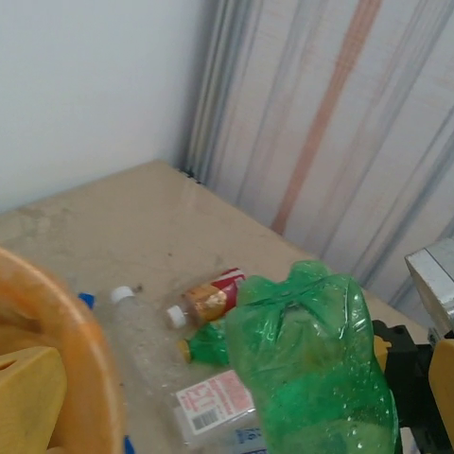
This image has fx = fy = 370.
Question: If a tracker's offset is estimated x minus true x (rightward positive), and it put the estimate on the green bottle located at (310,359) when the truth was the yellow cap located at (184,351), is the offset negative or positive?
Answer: Positive

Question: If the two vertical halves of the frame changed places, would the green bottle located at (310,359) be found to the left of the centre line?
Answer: Yes

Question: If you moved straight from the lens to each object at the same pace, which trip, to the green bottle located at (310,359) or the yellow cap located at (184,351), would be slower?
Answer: The yellow cap

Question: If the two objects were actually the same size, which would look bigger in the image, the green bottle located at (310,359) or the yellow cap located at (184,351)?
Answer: The green bottle

